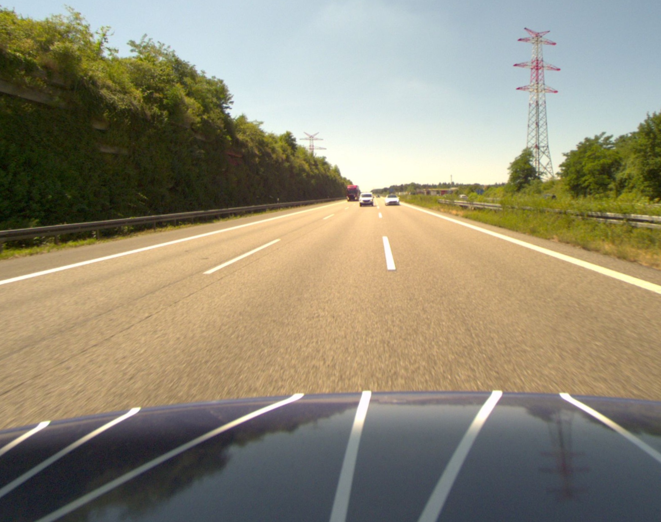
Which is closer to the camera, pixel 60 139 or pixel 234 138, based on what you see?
pixel 60 139

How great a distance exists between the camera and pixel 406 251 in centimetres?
1071

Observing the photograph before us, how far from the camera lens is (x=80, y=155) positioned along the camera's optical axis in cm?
1923

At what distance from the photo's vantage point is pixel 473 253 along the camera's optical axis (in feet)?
32.2

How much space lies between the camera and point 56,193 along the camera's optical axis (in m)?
17.0

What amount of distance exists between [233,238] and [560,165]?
56.1 meters

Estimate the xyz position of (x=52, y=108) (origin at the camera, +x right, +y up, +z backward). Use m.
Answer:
(-12.65, 7.07, -18.09)

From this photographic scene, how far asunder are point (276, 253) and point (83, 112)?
15.8 meters

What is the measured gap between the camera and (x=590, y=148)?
4897cm

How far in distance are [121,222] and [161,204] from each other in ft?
28.6

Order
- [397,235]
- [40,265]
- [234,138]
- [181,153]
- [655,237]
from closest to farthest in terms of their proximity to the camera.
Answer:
[655,237] → [40,265] → [397,235] → [181,153] → [234,138]

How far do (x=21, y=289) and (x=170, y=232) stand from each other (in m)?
12.0

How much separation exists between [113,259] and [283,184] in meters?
47.5

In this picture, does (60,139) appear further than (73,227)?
Yes

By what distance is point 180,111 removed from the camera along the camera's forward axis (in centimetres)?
2842

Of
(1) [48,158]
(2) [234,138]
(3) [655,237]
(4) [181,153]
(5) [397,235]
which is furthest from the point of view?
(2) [234,138]

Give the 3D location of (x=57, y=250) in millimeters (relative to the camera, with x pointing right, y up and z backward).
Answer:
(-8920, 487, -13798)

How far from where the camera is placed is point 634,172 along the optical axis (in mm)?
41711

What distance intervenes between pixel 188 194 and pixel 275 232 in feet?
44.4

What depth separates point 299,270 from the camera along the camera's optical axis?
8.83m

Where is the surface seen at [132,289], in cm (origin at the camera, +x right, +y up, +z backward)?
(-369, -46, -786)

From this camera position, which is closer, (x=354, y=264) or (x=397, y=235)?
(x=354, y=264)

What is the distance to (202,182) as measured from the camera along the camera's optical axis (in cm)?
2960
